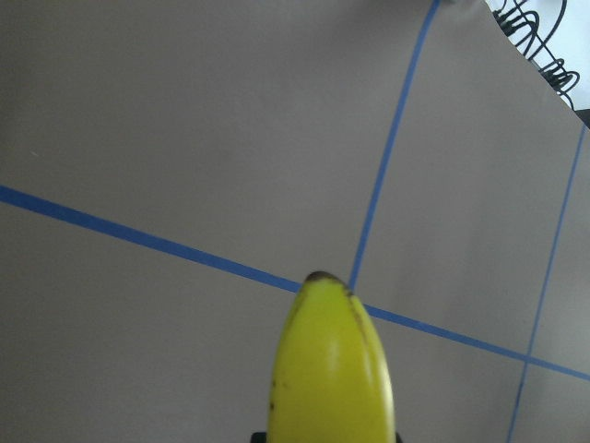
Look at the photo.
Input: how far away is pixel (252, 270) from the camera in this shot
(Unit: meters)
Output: Roughly 0.39 m from the viewpoint.
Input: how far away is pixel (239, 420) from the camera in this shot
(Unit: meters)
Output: Roughly 0.39 m from the viewpoint.
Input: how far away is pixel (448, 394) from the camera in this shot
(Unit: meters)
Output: Roughly 0.56 m from the viewpoint.
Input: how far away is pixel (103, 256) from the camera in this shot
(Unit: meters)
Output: Roughly 0.32 m from the viewpoint.
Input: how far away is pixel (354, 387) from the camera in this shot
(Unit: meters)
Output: Roughly 0.12 m from the viewpoint.
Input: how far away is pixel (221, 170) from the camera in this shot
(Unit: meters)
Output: Roughly 0.37 m from the viewpoint.
